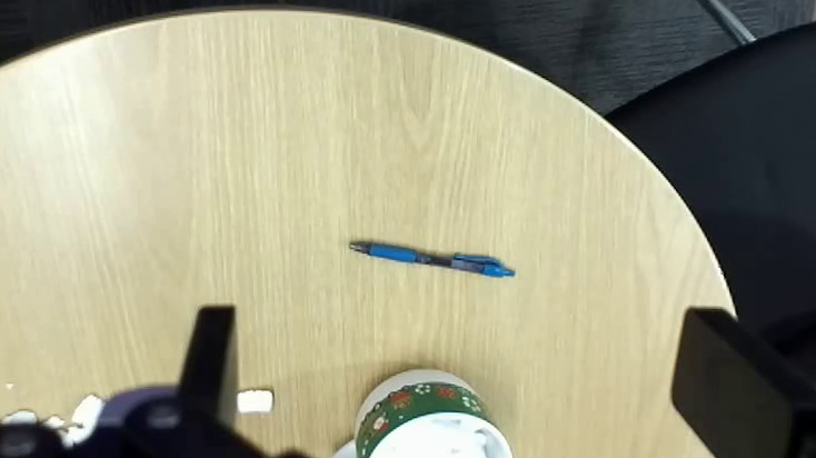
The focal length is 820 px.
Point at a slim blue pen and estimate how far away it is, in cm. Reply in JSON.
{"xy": [433, 261], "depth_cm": 66.5}
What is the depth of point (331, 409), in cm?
72.4
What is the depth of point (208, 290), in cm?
65.9
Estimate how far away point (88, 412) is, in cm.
69.0
